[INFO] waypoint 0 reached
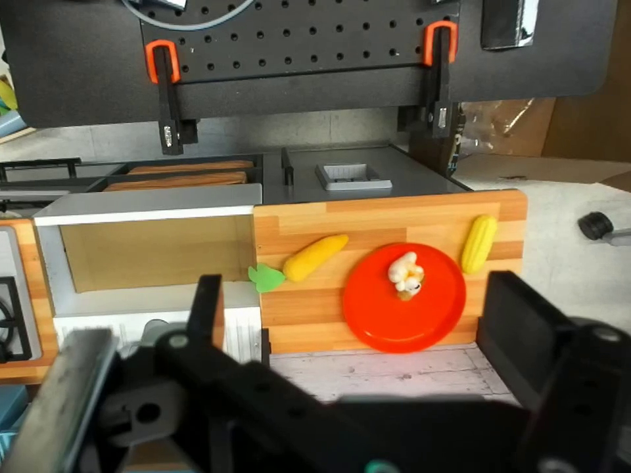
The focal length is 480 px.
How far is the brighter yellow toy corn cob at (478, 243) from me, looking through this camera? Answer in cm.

70.7 centimeters

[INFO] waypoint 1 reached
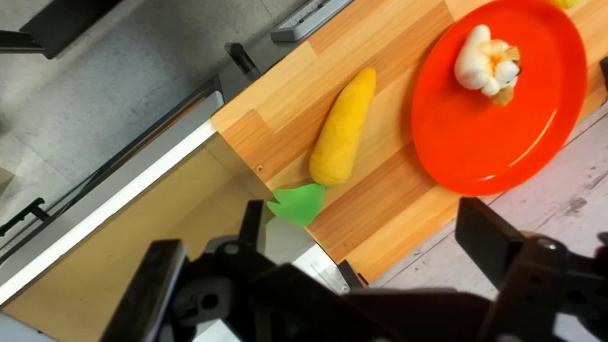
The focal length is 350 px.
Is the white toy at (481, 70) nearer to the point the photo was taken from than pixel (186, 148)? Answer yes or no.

yes

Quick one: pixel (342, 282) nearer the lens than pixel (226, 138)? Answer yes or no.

no

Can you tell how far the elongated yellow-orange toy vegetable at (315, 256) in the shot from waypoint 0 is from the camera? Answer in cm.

70.9 centimeters

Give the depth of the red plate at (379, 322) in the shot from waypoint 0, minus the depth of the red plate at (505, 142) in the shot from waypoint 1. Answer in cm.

40.4 centimeters

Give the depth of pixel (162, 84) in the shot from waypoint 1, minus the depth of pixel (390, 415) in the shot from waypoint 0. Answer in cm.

75.2 centimeters

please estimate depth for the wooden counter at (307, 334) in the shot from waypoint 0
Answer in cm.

77.6 centimeters

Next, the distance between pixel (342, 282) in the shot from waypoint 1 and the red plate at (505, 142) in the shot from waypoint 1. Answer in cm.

22.3 centimeters

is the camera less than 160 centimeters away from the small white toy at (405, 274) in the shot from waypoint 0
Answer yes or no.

yes

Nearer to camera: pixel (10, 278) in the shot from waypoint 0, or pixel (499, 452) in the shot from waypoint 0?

pixel (499, 452) in the shot from waypoint 0

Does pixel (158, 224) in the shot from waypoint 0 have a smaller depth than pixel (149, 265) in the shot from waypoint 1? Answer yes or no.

no

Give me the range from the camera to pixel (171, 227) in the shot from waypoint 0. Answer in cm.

79.5 centimeters

